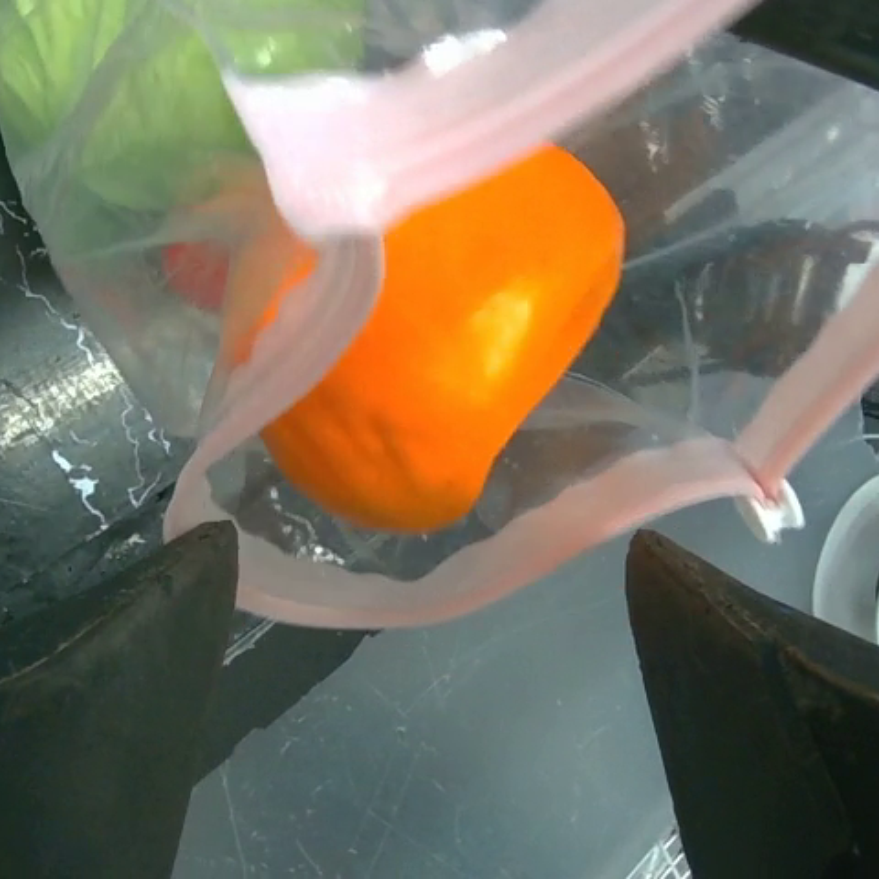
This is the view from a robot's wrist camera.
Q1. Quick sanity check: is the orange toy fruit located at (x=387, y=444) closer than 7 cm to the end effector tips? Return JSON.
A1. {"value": true}

